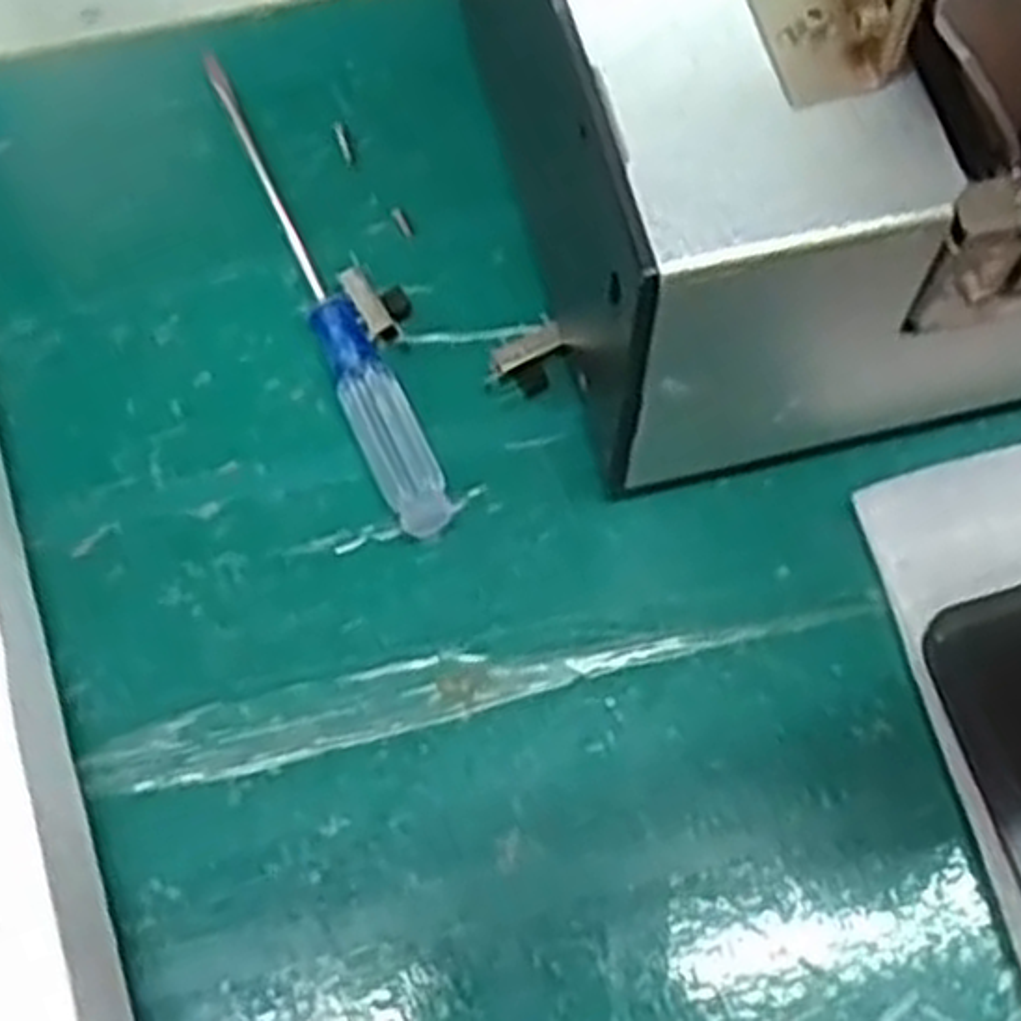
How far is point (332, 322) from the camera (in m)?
0.281
